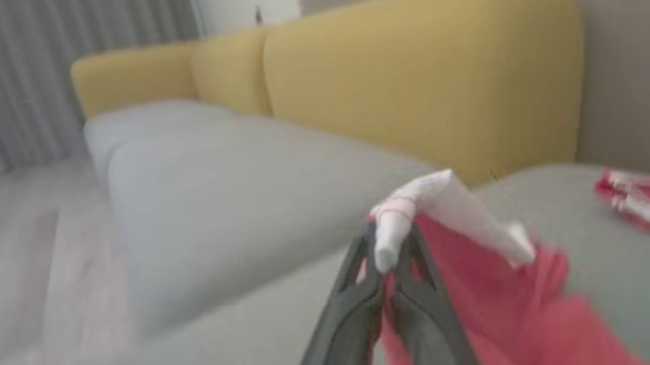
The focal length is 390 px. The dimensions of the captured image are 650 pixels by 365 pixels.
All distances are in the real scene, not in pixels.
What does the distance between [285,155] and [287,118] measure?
712 mm

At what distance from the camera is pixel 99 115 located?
8.193 feet

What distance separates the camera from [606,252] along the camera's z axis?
31.5cm

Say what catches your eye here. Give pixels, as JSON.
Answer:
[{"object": "red cloth", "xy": [536, 351]}]

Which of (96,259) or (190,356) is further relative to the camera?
(96,259)

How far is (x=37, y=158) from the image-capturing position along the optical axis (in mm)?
3077

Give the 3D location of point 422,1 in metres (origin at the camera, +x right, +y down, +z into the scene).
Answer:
(0.201, -0.373, 0.793)

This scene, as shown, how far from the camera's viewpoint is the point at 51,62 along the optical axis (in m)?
3.015

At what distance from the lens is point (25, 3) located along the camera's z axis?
2.886m

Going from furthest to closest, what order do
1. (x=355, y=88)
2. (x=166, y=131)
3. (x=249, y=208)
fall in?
(x=166, y=131) → (x=355, y=88) → (x=249, y=208)

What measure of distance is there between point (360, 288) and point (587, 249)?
34.4cm

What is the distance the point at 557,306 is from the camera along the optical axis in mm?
231

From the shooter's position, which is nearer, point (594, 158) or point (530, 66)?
point (530, 66)

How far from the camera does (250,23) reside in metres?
2.391

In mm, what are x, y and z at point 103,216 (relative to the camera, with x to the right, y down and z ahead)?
(-952, 150, 1819)

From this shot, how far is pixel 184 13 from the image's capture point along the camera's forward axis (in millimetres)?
3343

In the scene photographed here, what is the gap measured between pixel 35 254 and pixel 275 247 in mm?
1413

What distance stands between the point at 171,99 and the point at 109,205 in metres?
0.873
